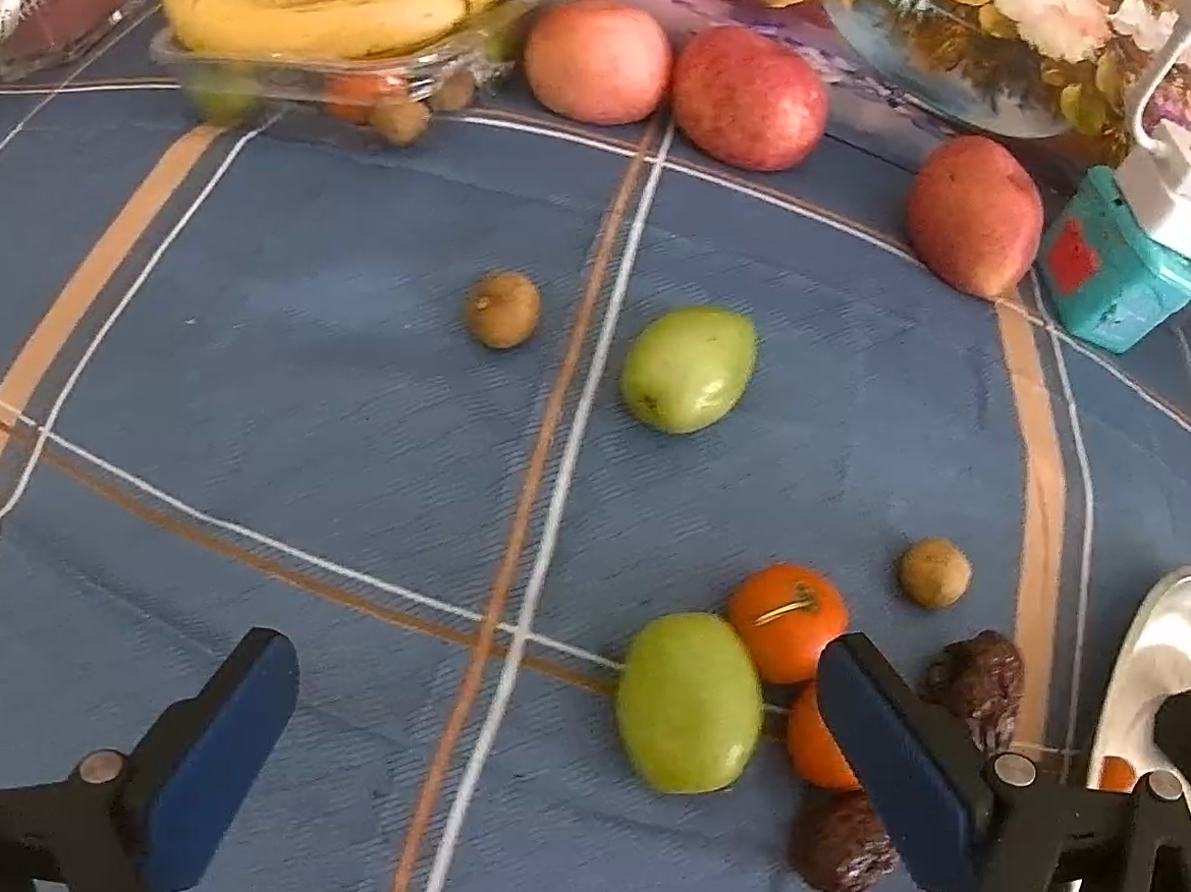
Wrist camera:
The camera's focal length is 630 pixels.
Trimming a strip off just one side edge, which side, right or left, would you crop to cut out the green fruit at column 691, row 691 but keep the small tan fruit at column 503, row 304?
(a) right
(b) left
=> (a) right
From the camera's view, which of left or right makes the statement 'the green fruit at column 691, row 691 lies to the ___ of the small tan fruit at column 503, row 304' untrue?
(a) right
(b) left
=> (b) left
